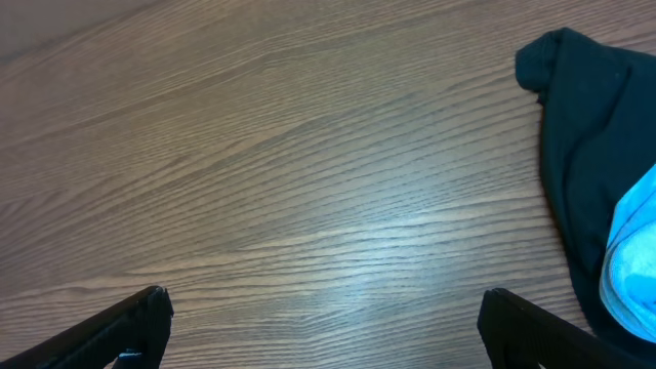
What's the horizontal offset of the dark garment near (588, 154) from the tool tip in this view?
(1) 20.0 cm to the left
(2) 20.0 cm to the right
2
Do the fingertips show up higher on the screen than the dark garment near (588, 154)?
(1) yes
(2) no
2
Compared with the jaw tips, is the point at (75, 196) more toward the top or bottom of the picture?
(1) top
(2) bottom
1
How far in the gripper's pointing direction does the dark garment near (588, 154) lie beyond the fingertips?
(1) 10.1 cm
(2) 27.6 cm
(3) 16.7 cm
3
